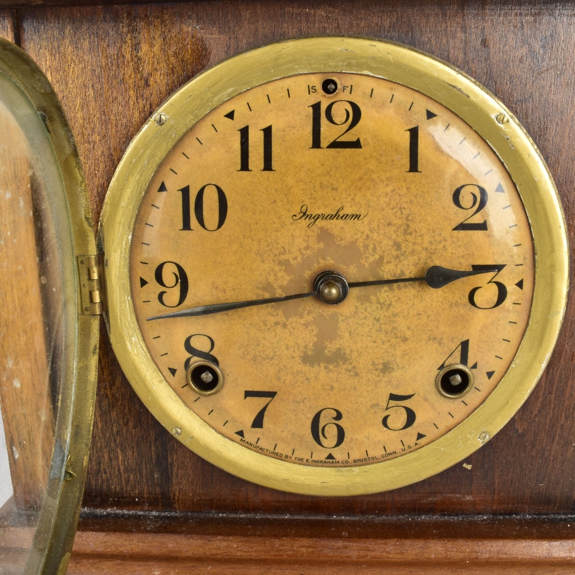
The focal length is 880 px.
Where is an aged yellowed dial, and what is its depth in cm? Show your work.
Position in the image: (333, 265)
Edge pixels: (116, 176), (544, 351)
Size in the image = √((544 - 116)² + (351 - 176)²) = 462 px
Real size ≈ 16.2 cm
Distance = focal length · real size / size in the image = 880 · 16.2 / 462 = 30.9 cm
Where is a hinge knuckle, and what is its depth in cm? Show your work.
Position in the image: (89, 284)
Edge pixels: (86, 255), (92, 314)
Size in the image = √((92 - 86)² + (314 - 255)²) = 59 px
Real size ≈ 2.1 cm
Distance = focal length · real size / size in the image = 880 · 2.1 / 59 = 31.3 cm
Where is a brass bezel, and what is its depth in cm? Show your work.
Position in the image: (403, 74)
Edge pixels: (110, 184), (558, 319)
Size in the image = √((558 - 110)² + (319 - 184)²) = 468 px
Real size ≈ 16.3 cm
Distance = focal length · real size / size in the image = 880 · 16.3 / 468 = 30.6 cm
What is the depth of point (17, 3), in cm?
30.6
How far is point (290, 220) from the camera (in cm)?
30.8
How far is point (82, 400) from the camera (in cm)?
30.2
